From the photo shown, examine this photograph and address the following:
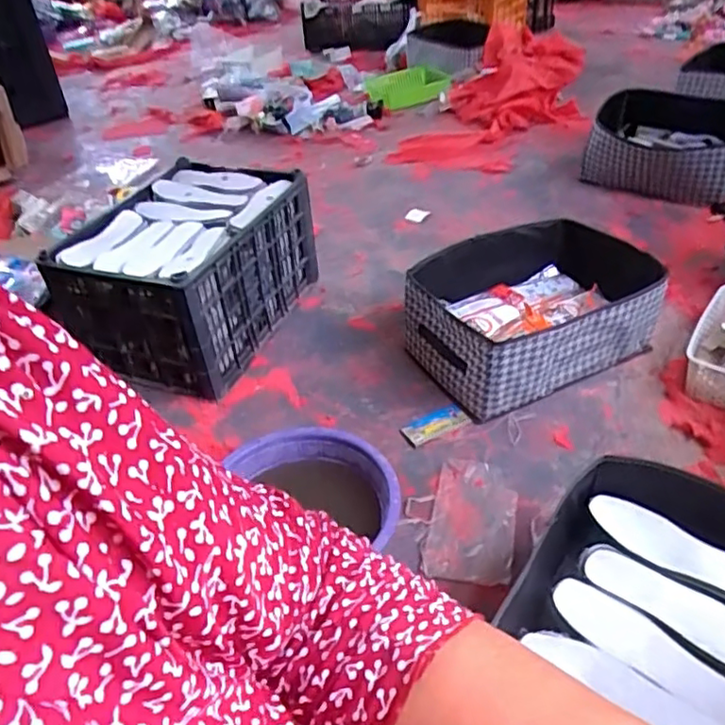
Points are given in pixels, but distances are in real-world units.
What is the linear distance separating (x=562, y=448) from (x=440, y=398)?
0.244m

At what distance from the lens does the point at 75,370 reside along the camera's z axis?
0.667 ft

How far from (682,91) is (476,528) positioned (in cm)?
175.5

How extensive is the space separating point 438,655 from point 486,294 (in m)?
1.169

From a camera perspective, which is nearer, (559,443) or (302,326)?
(559,443)

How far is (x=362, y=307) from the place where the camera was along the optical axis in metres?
1.491

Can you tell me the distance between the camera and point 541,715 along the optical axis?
247mm

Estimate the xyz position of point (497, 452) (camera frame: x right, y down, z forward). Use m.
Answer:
(0.239, 0.159, 1.104)

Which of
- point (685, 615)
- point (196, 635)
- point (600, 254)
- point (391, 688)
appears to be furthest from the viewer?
point (600, 254)

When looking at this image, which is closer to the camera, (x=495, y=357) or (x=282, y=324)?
(x=495, y=357)

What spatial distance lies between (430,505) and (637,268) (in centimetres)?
73.6

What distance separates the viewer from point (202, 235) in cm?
131.6

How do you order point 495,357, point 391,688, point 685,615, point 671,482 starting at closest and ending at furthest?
point 391,688
point 685,615
point 671,482
point 495,357

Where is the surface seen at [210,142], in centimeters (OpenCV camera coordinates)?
(-65.3, -94.4, 268.1)

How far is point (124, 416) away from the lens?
0.218m

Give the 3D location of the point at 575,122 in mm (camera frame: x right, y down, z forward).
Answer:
(800, -903, 2353)

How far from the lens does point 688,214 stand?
1761 mm

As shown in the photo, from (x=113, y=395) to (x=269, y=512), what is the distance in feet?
0.365

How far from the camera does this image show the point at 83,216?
6.809 feet

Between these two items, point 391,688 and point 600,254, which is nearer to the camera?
point 391,688

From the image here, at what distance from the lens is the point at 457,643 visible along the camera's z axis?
28.1cm

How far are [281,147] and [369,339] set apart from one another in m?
1.543

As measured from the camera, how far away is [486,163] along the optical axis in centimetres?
215.7
